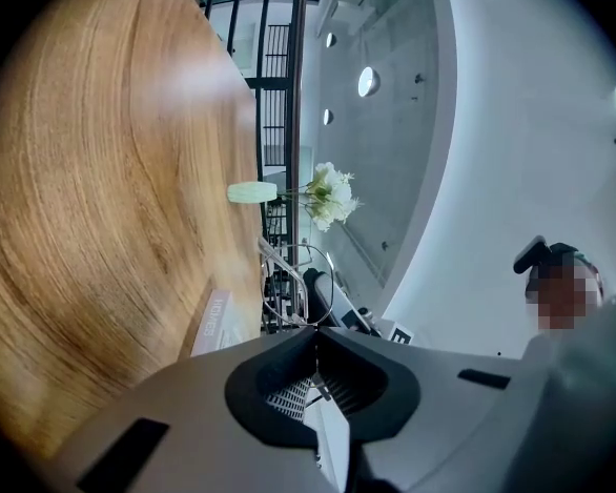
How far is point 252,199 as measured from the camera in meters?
0.386

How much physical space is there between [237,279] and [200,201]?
0.258 meters

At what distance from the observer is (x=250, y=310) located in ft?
1.826

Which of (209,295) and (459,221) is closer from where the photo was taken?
(209,295)

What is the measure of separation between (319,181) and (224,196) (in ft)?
0.748

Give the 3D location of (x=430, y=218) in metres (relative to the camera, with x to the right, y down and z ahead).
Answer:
(1.093, -0.262, 1.196)

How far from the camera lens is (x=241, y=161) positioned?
481 millimetres

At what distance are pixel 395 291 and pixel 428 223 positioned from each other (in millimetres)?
888

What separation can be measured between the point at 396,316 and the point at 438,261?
1080 mm

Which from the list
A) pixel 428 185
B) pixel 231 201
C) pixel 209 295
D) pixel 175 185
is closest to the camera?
pixel 175 185

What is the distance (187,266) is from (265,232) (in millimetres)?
940

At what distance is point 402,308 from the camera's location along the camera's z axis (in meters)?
2.005

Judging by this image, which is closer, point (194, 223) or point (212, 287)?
point (194, 223)

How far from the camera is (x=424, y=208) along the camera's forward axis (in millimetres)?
1239

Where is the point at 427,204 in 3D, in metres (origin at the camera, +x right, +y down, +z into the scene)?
(1.066, -0.386, 1.197)

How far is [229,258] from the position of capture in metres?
0.388

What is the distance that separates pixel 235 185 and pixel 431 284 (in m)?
2.522

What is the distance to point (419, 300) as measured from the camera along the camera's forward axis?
2022 mm

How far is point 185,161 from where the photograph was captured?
7.36 inches

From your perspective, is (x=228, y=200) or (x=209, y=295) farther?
(x=228, y=200)

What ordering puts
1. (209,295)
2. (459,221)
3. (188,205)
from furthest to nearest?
(459,221), (209,295), (188,205)

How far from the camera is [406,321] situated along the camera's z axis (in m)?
2.335

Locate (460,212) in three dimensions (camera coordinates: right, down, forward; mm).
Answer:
(1593, -366, 1247)
